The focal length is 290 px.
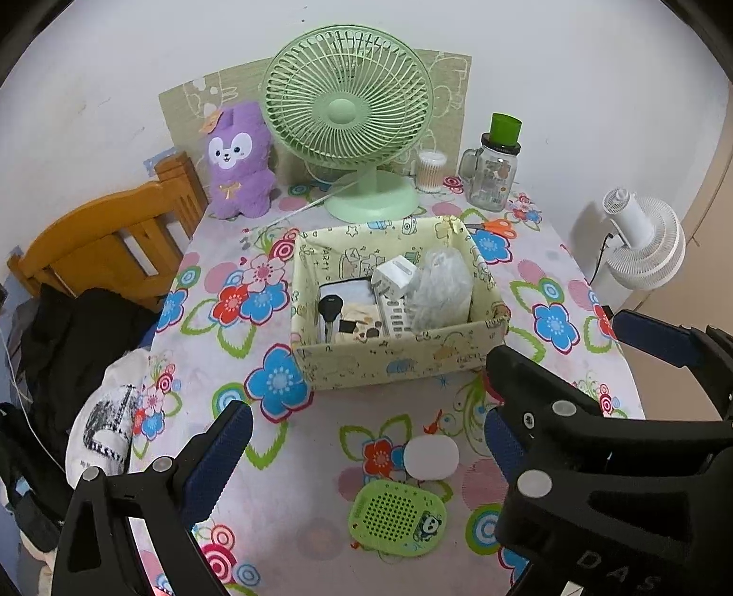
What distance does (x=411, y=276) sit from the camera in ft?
1.087

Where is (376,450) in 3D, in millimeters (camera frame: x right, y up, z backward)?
(10, -154, -267)

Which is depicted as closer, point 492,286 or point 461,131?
point 492,286

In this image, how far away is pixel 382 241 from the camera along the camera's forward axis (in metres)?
0.343

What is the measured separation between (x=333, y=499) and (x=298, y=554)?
0.241ft

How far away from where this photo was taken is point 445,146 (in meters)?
0.545

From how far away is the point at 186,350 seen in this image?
0.342m

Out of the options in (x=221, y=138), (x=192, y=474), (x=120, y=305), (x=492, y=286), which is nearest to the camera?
(x=192, y=474)

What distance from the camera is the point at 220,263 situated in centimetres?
44.3

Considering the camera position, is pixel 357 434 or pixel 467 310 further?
pixel 467 310

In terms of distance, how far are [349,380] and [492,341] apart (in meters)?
0.146

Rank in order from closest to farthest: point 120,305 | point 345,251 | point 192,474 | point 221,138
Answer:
1. point 192,474
2. point 345,251
3. point 221,138
4. point 120,305

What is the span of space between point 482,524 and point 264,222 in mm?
561

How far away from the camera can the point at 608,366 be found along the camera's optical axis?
303mm

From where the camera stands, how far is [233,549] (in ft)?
0.630

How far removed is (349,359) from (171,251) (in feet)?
2.113

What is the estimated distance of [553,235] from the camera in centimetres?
47.6

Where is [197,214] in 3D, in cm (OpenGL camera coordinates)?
(-37.1, 19.2, -55.0)

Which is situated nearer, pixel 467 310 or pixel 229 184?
pixel 467 310

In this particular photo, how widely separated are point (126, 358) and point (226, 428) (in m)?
0.672

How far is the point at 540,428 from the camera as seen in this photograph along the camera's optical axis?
2.36 inches

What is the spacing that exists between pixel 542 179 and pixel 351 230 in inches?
23.27

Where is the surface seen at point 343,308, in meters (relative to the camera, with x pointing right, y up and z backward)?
(-0.027, -0.012, -0.346)
